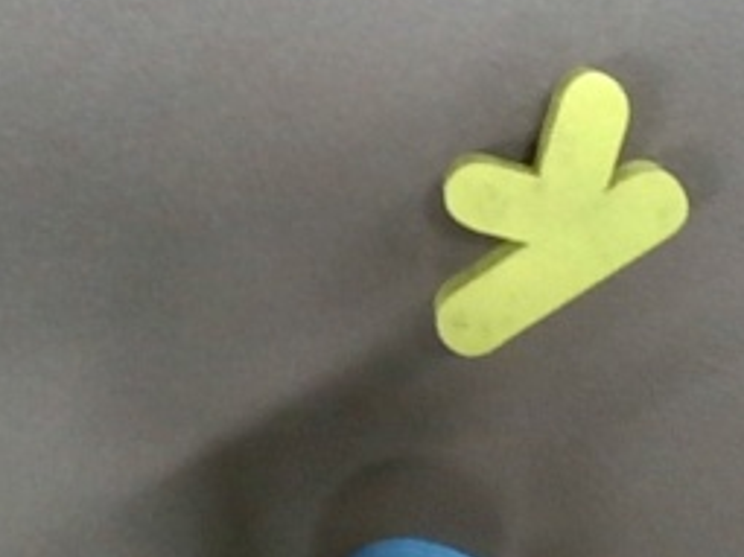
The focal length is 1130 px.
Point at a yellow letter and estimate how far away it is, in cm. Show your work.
Position in the image: (561, 214)
Edges: (493, 156), (582, 293)
Size in the image = sqrt((582 - 493)^2 + (293 - 156)^2) = 163 px
Real size ≈ 1.9 cm
Depth = focal length * real size / size in the image = 1130 * 1.9 / 163 = 13.2 cm
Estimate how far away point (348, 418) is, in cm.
14.3
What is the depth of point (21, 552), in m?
0.146
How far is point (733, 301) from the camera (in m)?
0.142
